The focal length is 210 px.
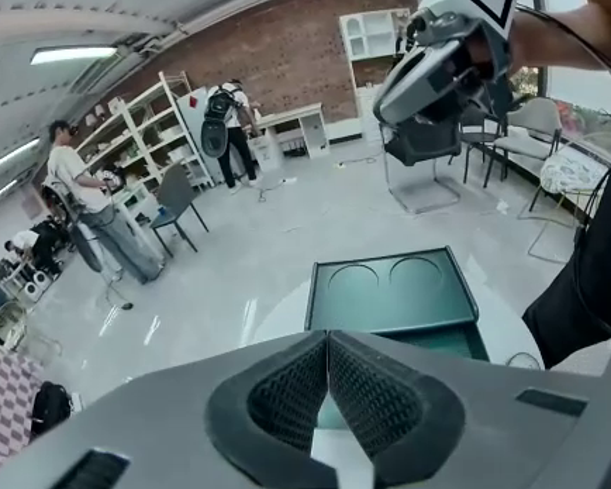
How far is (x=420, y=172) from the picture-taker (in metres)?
2.84

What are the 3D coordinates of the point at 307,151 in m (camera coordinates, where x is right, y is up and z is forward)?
(0.029, 2.335, 5.045)

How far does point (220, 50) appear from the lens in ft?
12.03

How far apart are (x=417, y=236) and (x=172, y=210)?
285.5 centimetres

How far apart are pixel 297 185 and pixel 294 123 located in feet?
6.99

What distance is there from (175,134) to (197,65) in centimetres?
180.4

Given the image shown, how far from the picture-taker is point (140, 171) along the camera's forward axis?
517.1 centimetres

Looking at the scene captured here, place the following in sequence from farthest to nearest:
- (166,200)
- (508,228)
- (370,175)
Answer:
(370,175) → (166,200) → (508,228)

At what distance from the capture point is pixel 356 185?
3.12 metres

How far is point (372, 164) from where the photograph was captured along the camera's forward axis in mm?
3541

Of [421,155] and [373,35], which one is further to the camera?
[373,35]

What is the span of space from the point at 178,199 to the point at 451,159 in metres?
4.09

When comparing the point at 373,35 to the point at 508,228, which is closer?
the point at 508,228

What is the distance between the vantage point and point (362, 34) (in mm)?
3080

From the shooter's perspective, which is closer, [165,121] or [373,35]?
[373,35]

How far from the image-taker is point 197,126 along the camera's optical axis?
13.540 feet

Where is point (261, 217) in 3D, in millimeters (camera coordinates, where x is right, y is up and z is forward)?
(-676, 402, 3196)

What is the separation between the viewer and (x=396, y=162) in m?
3.30

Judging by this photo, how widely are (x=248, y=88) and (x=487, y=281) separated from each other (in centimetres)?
578.8

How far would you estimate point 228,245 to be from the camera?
289.3cm

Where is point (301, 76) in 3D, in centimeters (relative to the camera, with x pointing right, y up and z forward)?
(-15.2, 388.0, 410.7)

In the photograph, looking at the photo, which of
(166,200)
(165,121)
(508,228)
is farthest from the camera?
(165,121)

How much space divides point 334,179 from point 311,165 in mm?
1007
